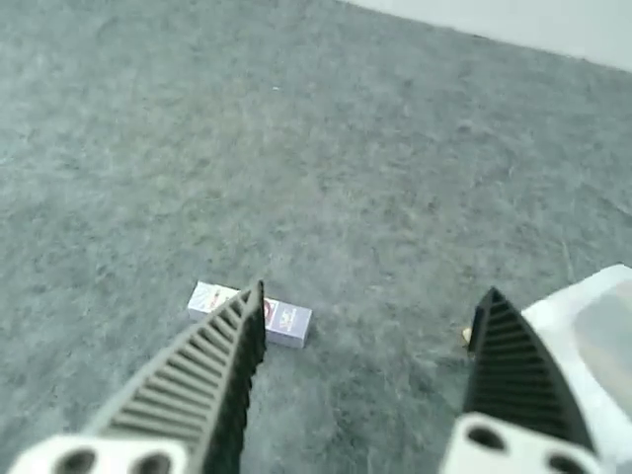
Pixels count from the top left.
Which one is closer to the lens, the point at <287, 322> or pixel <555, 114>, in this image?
point at <287, 322>
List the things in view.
There are two ridged gripper fingers, a small pale printed box, a small tan item, a white object at the right and a grey-green surface.
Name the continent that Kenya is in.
Africa
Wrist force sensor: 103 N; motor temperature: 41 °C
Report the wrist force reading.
The wrist force sensor reads 103 N.
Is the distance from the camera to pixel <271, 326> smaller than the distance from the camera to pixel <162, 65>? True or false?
True
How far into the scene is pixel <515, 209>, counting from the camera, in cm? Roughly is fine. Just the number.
27
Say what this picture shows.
A gripper's two dark ridged fingers reach over a mottled grey-green surface with a small pale printed box on it.
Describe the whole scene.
The view looks down past two dark, ridged gripper fingers onto a mottled grey-green surface. A small, pale purple and white box with printing on it lies partly behind the left finger. On the right, a white object is partly in view, with a small tan item beside the right finger.
